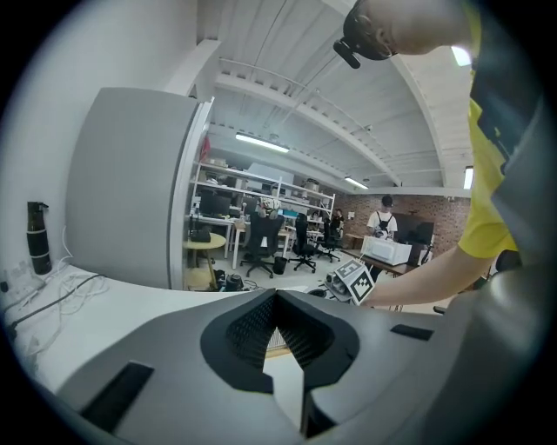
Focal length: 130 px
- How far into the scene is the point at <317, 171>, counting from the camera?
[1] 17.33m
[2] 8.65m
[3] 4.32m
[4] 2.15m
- [3]
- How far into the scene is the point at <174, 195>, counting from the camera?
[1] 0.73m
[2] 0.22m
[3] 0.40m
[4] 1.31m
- [3]
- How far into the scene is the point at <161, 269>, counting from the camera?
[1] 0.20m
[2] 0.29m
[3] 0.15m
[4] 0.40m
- [4]
